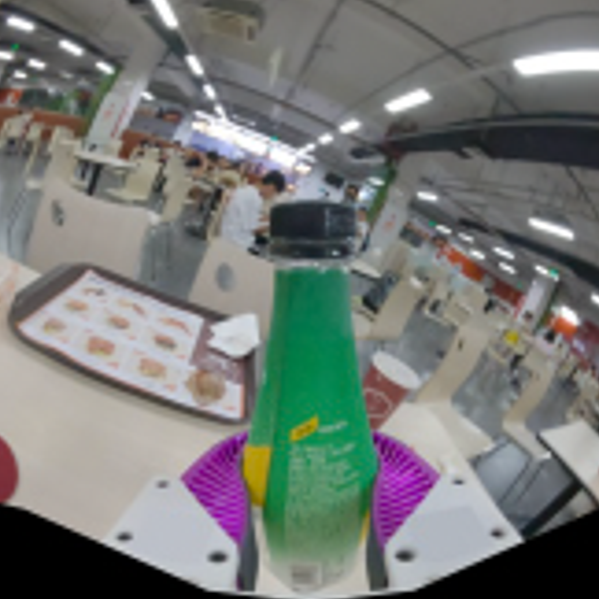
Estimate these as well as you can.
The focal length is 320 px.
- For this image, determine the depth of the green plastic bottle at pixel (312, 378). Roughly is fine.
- About 94 millimetres.
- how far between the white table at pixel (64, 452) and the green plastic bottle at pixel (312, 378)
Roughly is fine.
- About 302 millimetres.
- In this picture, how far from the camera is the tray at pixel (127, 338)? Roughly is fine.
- About 443 millimetres.
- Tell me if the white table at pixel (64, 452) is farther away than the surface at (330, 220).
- Yes.
